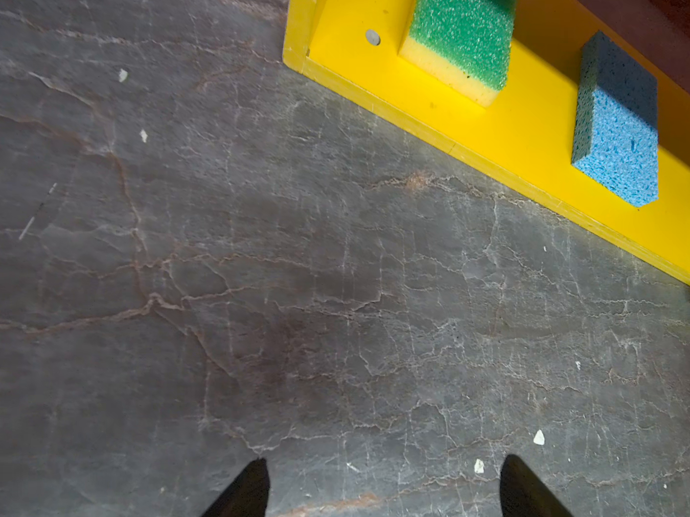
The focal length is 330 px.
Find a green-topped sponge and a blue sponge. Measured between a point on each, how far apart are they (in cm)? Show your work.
Green-topped sponge: pixel (458, 41), depth ≈ 20.0 cm
Blue sponge: pixel (614, 153), depth ≈ 25.0 cm
Gap across the image ≈ 13.6 cm
Depth gap = 25.0 − 20.0 = 5.0 cm
Distance = √(gap across the image² + depth gap²) = √(13.6² + 5.0²) = 14.5 cm
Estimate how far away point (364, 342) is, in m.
0.18
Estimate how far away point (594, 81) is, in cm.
25.9
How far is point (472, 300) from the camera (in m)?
0.21
